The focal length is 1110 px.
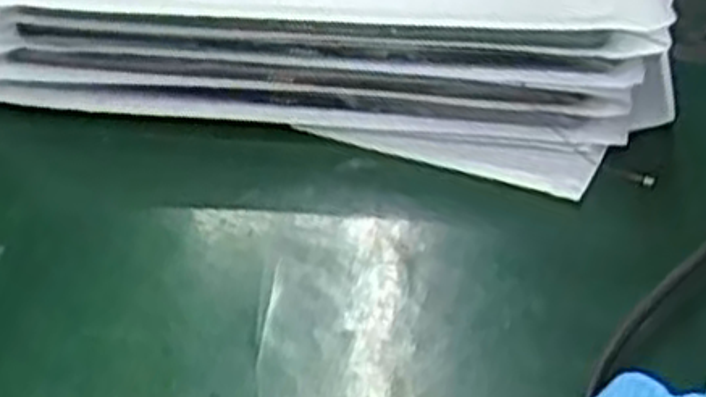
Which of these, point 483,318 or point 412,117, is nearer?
point 483,318

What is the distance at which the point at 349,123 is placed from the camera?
1.531 ft

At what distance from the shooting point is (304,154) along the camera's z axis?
474 millimetres

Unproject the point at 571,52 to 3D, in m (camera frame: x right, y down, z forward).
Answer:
(0.086, -0.058, 0.446)

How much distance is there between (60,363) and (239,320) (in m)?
0.06

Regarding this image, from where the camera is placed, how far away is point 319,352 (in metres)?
0.37

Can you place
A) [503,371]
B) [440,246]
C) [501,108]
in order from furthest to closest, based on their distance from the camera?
1. [501,108]
2. [440,246]
3. [503,371]

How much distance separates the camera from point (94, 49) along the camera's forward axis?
461mm

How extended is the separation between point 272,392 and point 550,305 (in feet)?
0.34

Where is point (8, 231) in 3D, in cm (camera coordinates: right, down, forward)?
(-13.2, 1.3, 41.7)

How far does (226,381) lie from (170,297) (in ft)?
0.14

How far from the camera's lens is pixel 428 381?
1.200 feet

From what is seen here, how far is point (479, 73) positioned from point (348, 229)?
89mm

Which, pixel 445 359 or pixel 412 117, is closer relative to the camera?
pixel 445 359

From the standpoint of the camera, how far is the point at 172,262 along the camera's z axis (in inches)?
15.73

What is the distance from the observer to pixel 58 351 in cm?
37.1

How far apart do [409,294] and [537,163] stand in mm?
96

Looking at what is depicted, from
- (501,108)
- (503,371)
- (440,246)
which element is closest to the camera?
(503,371)

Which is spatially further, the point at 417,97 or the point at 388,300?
the point at 417,97

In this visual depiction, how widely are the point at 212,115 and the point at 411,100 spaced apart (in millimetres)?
85

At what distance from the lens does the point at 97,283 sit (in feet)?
1.29

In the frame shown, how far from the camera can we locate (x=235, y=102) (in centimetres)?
46.6

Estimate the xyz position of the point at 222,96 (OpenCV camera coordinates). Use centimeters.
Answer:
(-5.5, -4.3, 46.6)
